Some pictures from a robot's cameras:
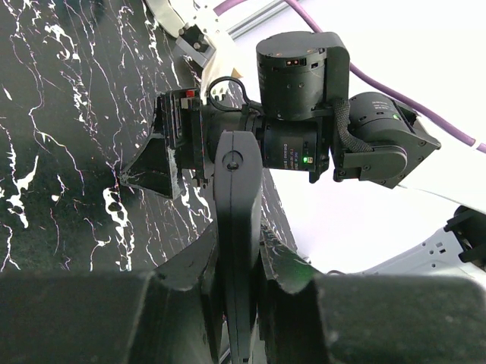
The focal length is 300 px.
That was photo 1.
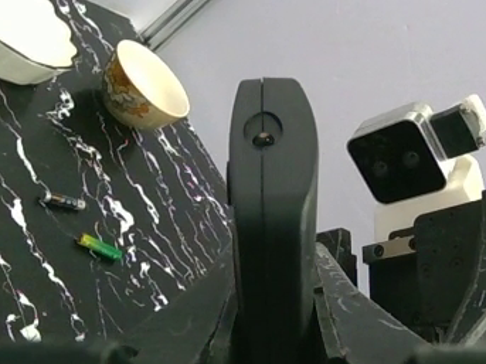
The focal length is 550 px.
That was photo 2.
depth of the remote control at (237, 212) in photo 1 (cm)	7.7
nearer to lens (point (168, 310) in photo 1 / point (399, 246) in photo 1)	point (168, 310) in photo 1
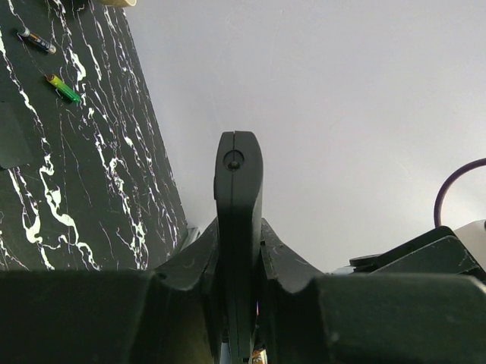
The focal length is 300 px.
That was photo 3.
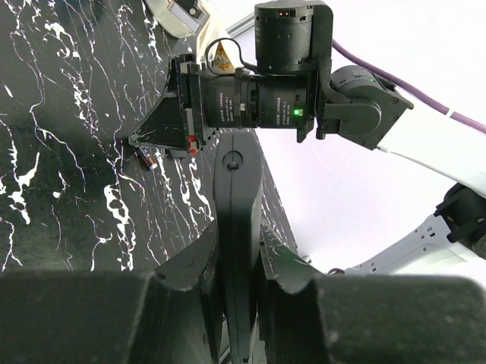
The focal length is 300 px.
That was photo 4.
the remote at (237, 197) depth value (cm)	7.7
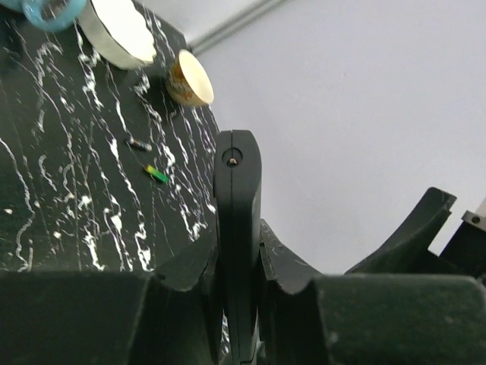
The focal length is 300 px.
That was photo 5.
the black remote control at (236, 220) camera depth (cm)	7.8
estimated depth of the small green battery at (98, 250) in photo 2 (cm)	51.0
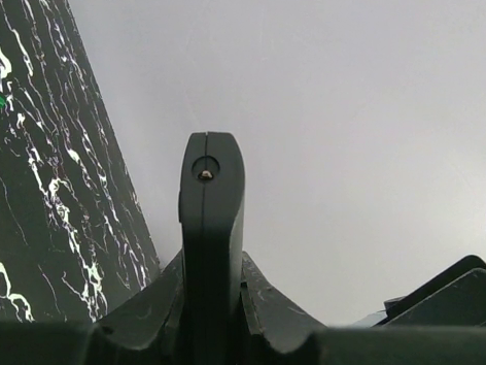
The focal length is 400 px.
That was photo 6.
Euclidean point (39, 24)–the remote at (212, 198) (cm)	54.5
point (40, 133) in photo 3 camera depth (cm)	30.2
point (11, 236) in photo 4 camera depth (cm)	21.2
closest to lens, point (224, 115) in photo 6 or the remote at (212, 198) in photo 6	remote at (212, 198) in photo 6
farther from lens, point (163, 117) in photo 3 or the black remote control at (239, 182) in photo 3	point (163, 117) in photo 3
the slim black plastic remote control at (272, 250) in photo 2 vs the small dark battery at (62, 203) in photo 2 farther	small dark battery
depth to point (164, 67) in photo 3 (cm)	70.3
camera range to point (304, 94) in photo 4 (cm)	29.0
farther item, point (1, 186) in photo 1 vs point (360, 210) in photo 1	point (360, 210) in photo 1
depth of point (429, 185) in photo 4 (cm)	74.4
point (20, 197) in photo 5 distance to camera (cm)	28.4
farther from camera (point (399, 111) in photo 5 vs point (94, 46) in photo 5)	point (399, 111) in photo 5
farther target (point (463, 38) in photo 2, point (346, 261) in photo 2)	point (463, 38) in photo 2
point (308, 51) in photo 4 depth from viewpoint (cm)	27.2
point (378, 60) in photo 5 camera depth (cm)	70.0
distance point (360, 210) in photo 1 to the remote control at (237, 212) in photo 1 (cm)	80.3
